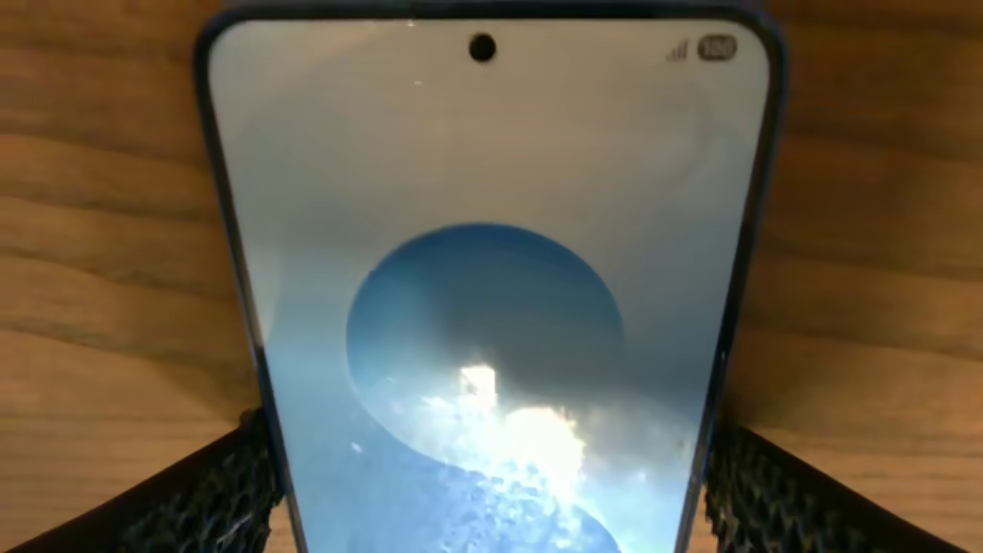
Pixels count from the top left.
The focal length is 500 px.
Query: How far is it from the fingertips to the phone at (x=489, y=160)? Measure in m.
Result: Looks like 0.056 m.
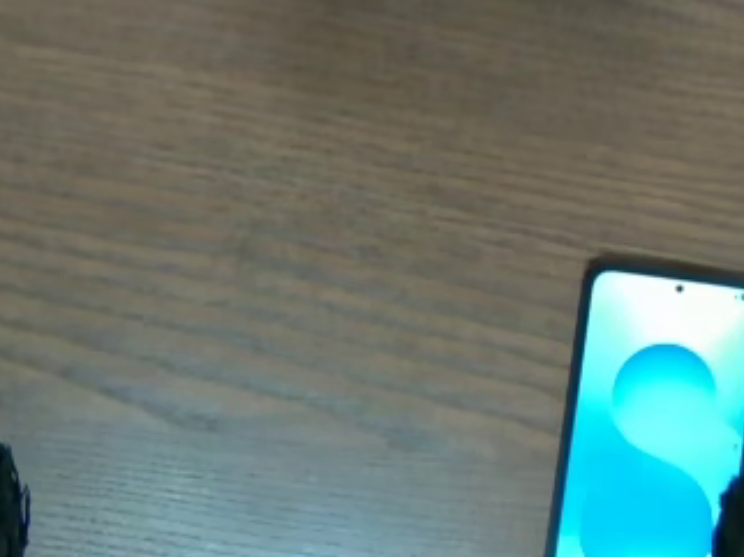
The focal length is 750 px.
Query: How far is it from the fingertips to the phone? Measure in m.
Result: Looks like 0.241 m.
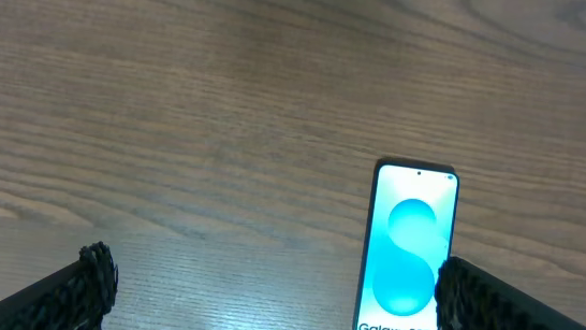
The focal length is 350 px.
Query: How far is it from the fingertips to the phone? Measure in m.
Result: Looks like 0.241 m.
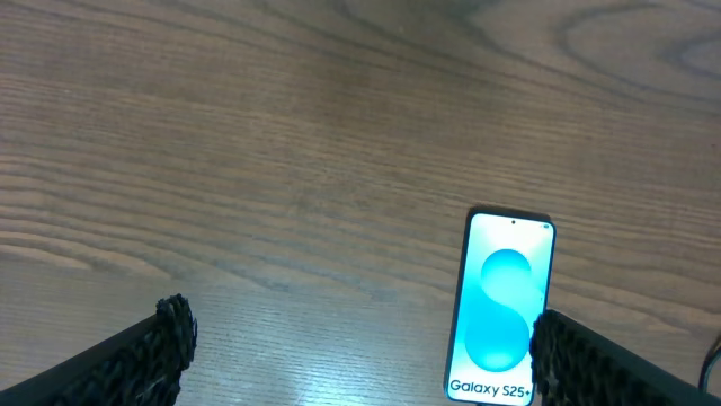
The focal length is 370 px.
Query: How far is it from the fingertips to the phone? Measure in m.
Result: Looks like 0.242 m.
